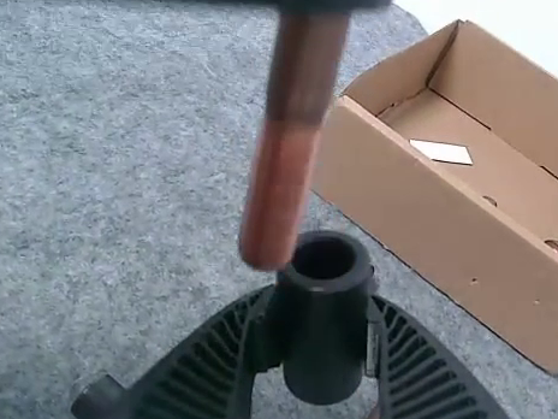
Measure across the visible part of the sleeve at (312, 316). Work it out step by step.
Physical size ≈ 2.2 cm
Endpoints: (266, 311), (367, 323)
Apparent size = sqrt((367 - 266)^2 + (323 - 311)^2) = 102 px
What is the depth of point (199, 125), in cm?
33.1
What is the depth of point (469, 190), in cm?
27.7
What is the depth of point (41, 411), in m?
0.21
